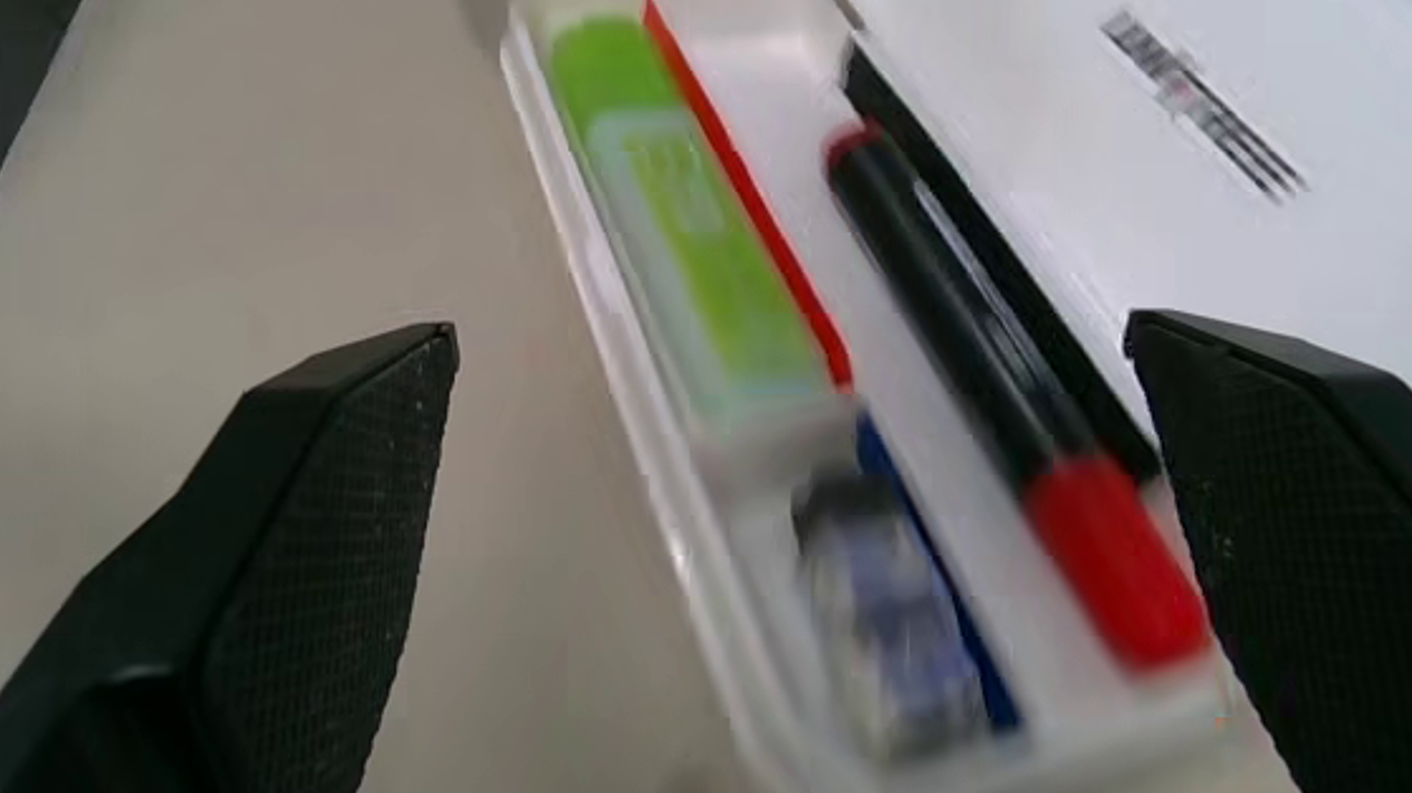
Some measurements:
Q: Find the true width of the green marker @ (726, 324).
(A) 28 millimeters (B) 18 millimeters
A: (A) 28 millimeters
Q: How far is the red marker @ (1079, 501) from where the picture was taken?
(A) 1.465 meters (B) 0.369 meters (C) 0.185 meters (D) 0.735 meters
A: (C) 0.185 meters
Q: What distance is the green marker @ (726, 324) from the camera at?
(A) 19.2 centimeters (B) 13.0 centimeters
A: (A) 19.2 centimeters
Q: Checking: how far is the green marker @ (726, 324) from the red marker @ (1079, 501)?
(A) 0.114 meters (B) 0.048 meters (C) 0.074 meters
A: (C) 0.074 meters
